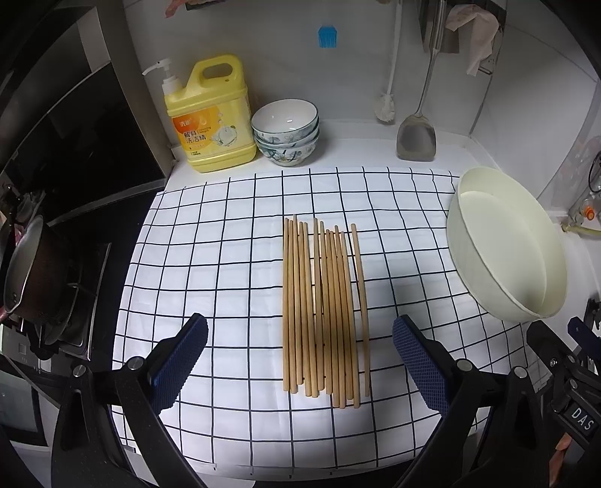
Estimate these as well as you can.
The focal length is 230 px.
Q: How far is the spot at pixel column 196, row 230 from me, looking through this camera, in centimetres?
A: 34.2 cm
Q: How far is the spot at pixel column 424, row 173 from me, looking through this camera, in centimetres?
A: 36.9 cm
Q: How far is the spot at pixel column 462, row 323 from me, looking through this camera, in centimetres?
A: 25.1 cm
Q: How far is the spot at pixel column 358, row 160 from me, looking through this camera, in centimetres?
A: 41.9 cm
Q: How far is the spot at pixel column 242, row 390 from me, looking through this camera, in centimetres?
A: 22.5 cm
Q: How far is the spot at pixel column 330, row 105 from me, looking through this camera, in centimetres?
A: 39.5 cm
